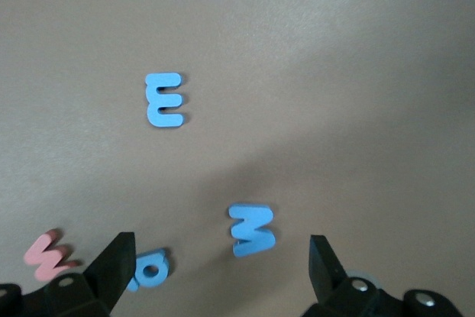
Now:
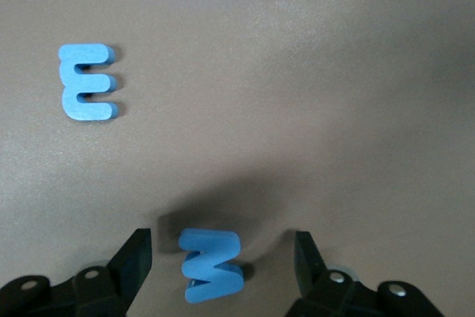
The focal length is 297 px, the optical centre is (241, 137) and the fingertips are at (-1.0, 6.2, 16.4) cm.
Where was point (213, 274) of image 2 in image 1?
[253, 235]
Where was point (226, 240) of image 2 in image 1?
[262, 211]
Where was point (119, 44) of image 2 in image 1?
[185, 72]
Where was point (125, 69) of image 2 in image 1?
[190, 89]
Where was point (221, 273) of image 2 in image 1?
[259, 234]
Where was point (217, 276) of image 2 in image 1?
[256, 237]
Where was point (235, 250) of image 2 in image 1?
[269, 218]
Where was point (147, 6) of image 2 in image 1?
[206, 44]
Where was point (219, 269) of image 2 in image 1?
[257, 231]
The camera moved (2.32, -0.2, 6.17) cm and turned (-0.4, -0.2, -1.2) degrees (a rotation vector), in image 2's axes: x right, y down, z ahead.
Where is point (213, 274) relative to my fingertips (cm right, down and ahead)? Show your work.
Match in image 1: (253, 235)
Lens distortion: small
Without the rotation = (253, 235) rotated by (0.4, 0.2, 1.2) degrees = (252, 233)
Shift in y = 233 − 274 = -41 px
Pixels from centre = 233 − 137 = 96 px
Depth = (focal length × move down − pixels from centre × move ahead) ÷ shift = (297 × (-0.2) − 96 × 6.17) ÷ (-41) = (-59.4 − 592.32) ÷ (-41) = -651.72 ÷ (-41) = 15.9 cm
Right of the camera = (x − centre x) × depth ÷ focal length = (213 − 241) × 15.9 ÷ 297 = -1.5 cm
Down from the camera = (y − centre y) × depth ÷ focal length = (274 − 137) × 15.9 ÷ 297 = 7.3 cm
From the fingertips = (right, down, depth) − fingertips = (-1.5, 7.3, 15.9) − (-1.0, 6.2, 16.4) = (-0.5, 1.1, -0.5) cm
Between the fingers? maybe
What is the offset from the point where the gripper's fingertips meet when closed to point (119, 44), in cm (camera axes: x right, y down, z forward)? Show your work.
Match in image 1: (185, 72)
Lens distortion: small
Without the rotation = (185, 72) rotated by (0.4, 0.2, 1.2) degrees = (187, 69)
Shift in x = 187 − 119 = 68 px
Pixels from centre = 187 − 241 = -54 px
Depth = (focal length × move right − pixels from centre × move ahead) ÷ shift = (297 × 2.32 − (-54) × 6.17) ÷ 68 = (689.04 − (-333.18)) ÷ 68 = 1022.22 ÷ 68 = 15.0 cm
Right of the camera = (x − centre x) × depth ÷ focal length = (119 − 241) × 15.0 ÷ 297 = -6.2 cm
Down from the camera = (y − centre y) × depth ÷ focal length = (44 − 137) × 15.0 ÷ 297 = -4.7 cm
From the fingertips = (right, down, depth) − fingertips = (-6.2, -4.7, 15.0) − (-1.0, 6.2, 16.4) = (-5.2, -10.9, -1.4) cm
Between the fingers? no
